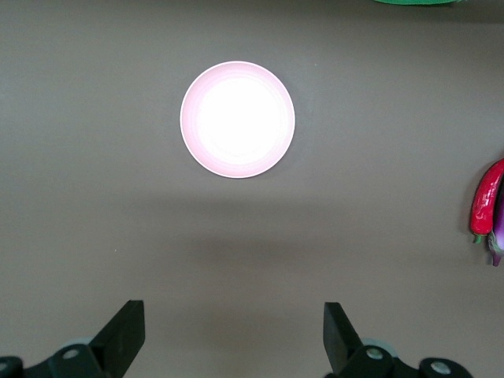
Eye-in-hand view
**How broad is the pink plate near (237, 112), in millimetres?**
Around 195 mm across.

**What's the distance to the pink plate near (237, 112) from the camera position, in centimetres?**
That's 53.7 cm.

